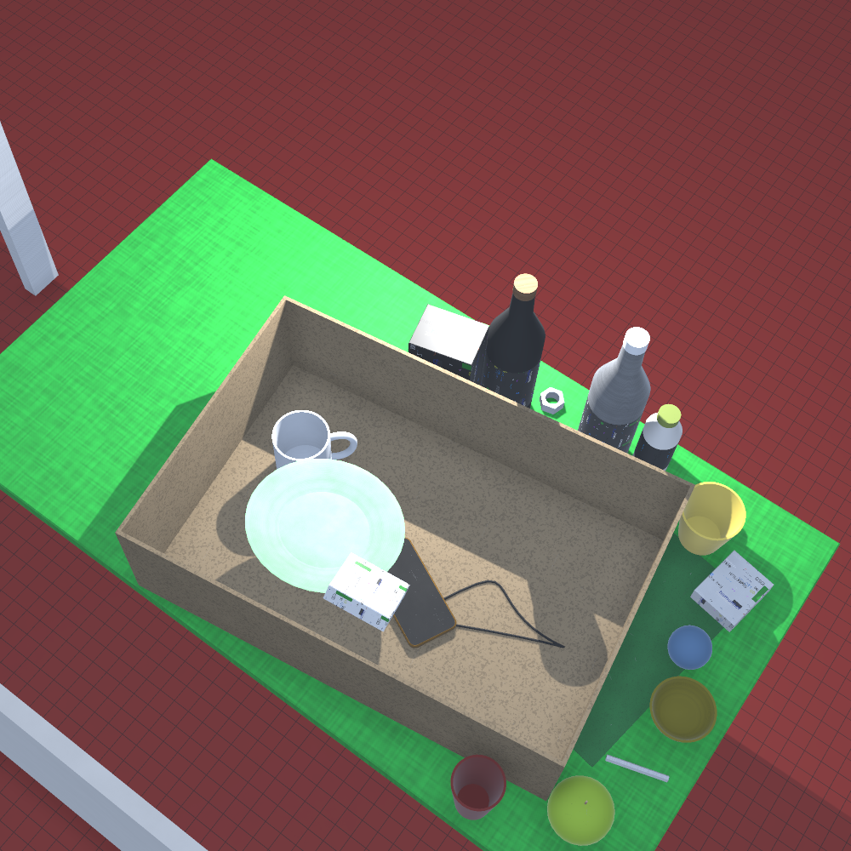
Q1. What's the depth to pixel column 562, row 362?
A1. 2.69 meters

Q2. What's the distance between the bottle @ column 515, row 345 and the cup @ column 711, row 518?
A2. 0.38 meters

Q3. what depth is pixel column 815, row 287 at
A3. 2.81 meters

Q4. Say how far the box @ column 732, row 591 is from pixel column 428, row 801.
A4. 0.49 meters

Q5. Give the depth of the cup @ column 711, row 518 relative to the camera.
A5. 1.71 meters

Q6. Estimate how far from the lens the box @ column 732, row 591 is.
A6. 1.64 meters

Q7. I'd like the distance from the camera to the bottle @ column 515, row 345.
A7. 1.60 meters

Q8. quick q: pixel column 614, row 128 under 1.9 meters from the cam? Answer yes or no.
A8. no

